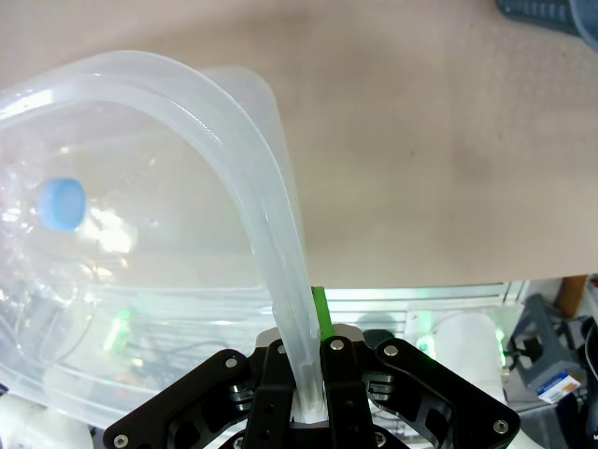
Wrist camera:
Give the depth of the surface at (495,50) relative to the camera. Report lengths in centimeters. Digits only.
21.9
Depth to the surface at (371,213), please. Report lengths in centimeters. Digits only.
32.2
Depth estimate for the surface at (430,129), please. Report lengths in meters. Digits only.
0.268
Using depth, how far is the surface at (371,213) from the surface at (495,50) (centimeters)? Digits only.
19.1
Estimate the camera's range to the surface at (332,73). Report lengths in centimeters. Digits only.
25.2
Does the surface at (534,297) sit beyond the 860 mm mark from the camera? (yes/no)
yes
